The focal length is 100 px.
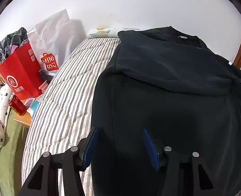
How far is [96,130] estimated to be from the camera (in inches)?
4.23

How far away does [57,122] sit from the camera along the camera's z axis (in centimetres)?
13.6

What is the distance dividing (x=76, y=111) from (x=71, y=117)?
0.01 metres

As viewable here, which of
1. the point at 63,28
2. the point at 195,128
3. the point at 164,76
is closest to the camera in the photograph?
the point at 195,128

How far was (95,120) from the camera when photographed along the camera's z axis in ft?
0.41

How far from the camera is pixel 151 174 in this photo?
0.09 meters

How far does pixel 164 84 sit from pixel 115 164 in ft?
0.48

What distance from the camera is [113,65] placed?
0.18m

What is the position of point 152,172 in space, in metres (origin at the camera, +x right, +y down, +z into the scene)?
(0.037, 0.085, 0.088)

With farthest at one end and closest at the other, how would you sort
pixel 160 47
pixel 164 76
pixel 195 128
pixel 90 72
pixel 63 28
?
pixel 63 28
pixel 160 47
pixel 90 72
pixel 164 76
pixel 195 128

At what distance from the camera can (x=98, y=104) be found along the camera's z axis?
5.43 inches

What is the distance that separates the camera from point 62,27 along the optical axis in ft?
0.88

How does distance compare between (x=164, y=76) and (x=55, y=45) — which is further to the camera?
(x=55, y=45)

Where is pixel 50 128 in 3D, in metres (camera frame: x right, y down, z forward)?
(-0.114, 0.048, 0.127)

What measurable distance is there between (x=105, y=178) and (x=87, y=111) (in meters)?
0.10

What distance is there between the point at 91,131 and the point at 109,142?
2.5cm

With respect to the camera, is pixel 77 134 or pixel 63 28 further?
pixel 63 28

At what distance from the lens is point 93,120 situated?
0.13 meters

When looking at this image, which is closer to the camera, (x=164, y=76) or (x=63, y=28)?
(x=164, y=76)

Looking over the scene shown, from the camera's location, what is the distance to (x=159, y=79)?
0.17 metres

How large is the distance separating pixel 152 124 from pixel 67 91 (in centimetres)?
16.3

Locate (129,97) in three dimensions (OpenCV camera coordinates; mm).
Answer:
(13, -1, 153)

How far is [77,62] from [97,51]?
70mm
